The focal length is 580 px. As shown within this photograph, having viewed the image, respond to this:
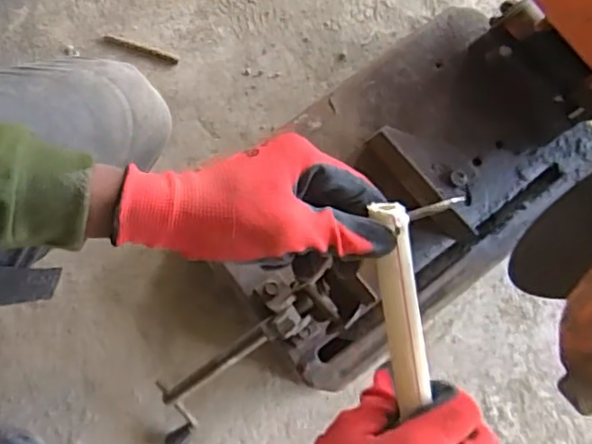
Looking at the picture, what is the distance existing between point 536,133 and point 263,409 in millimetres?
444

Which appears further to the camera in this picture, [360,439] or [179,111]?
[179,111]

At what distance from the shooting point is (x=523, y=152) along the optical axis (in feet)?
2.415

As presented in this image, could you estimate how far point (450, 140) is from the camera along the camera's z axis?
0.732m

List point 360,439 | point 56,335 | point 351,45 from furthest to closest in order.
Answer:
point 351,45, point 56,335, point 360,439

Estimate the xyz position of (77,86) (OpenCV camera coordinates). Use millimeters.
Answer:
(-186, -114, 455)

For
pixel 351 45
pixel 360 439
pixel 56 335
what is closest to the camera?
pixel 360 439

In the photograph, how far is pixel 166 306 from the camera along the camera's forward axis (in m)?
0.714

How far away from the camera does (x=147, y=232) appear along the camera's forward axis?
1.127 ft

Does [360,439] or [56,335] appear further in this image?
[56,335]

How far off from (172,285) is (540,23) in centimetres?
50.1

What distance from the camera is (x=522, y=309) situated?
80.0 centimetres

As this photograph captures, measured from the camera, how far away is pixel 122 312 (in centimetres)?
70.6

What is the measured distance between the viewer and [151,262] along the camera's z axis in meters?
0.713

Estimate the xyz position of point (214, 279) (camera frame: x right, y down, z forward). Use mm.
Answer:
(-104, 67, 719)

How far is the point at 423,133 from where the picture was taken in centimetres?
72.8

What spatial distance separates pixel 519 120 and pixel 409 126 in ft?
0.383

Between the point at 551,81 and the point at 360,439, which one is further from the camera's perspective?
the point at 551,81

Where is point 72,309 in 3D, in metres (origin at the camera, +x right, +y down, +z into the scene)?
(-0.275, 0.107, 0.691)

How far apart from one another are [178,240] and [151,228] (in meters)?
0.018

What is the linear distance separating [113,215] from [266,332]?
32.0 centimetres

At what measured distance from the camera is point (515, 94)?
71.3cm

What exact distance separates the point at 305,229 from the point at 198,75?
0.472m
